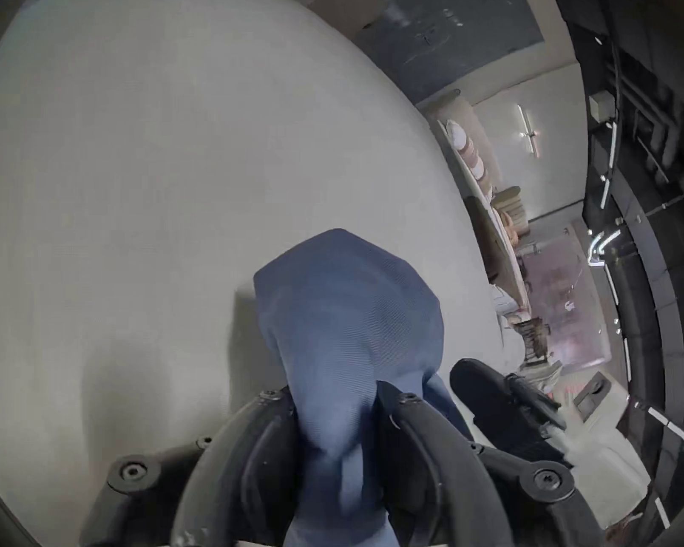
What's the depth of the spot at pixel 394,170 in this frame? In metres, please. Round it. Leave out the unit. 0.40
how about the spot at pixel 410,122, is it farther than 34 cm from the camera yes
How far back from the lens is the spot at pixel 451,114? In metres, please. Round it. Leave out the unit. 2.25
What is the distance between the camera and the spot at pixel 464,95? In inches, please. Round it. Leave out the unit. 85
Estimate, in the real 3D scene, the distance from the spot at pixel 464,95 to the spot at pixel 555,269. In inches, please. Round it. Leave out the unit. 229
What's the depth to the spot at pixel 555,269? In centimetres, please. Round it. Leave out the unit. 510
